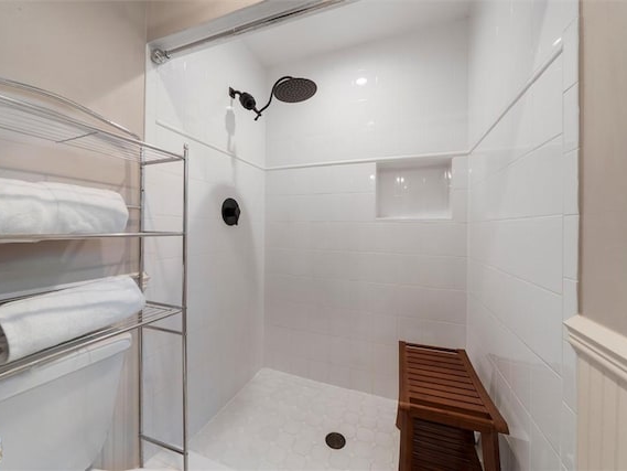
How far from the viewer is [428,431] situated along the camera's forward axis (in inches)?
45.6

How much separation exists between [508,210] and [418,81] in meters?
1.06

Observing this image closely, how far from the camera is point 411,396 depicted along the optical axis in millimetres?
949

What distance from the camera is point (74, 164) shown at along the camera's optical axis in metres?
0.79

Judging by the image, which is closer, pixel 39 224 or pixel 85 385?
pixel 39 224

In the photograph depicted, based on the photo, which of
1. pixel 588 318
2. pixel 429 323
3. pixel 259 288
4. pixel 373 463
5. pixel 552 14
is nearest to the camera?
pixel 588 318

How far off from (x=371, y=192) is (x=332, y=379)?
1297 millimetres

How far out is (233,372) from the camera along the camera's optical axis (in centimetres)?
156

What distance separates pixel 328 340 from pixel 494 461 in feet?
3.35

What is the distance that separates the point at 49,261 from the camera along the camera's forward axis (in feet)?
2.39

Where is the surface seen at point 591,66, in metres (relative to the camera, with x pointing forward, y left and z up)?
(0.52, -0.55, 0.34)

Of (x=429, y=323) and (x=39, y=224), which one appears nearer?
(x=39, y=224)

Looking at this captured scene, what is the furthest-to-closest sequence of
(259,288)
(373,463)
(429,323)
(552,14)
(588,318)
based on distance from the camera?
(259,288) > (429,323) > (373,463) > (552,14) > (588,318)

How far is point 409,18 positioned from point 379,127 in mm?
593

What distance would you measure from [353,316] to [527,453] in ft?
3.23

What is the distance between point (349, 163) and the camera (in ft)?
5.45

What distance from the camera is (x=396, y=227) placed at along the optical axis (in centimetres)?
158

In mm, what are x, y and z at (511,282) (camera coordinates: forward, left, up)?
(886, -685, -165)

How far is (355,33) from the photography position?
61.2 inches

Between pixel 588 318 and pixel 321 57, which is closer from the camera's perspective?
pixel 588 318

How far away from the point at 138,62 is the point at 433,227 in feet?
5.44

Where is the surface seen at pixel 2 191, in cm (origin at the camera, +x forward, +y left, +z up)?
(51, 66, 9)

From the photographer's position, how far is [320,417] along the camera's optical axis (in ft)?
4.72
